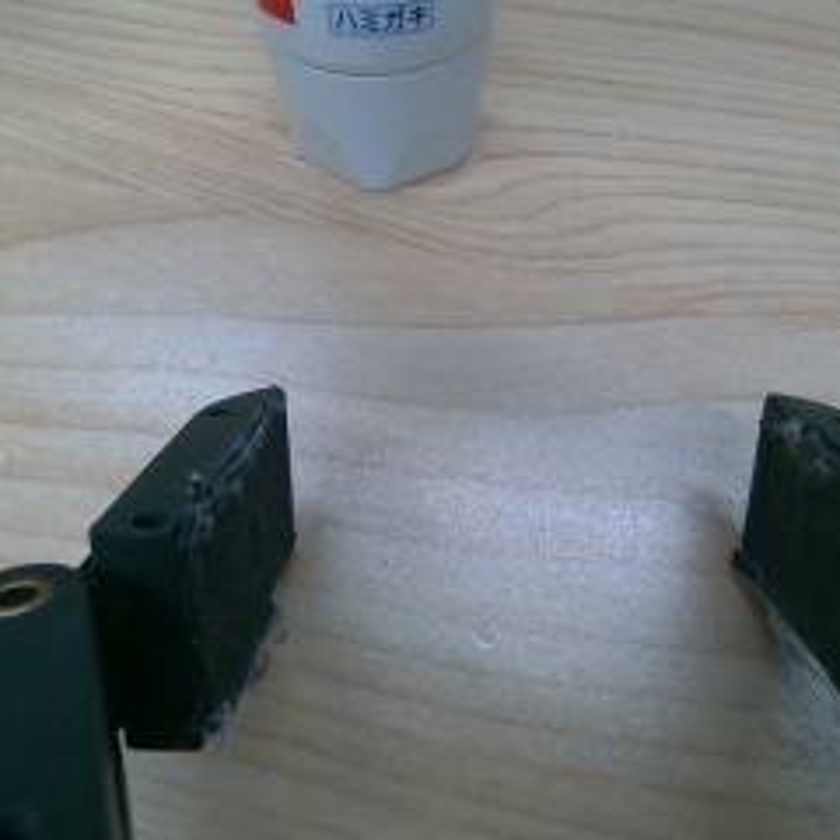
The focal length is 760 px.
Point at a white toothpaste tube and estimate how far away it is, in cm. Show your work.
Location: (379, 61)
Endpoints: (285, 94), (481, 94)
Size in pixels = 481 - 285 = 196 px
Actual size ~ 3.2 cm
Depth = focal length * actual size / size in pixels = 760 * 3.2 / 196 = 12.4 cm
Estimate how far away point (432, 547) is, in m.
0.106
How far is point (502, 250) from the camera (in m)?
0.131
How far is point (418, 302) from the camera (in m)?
0.126
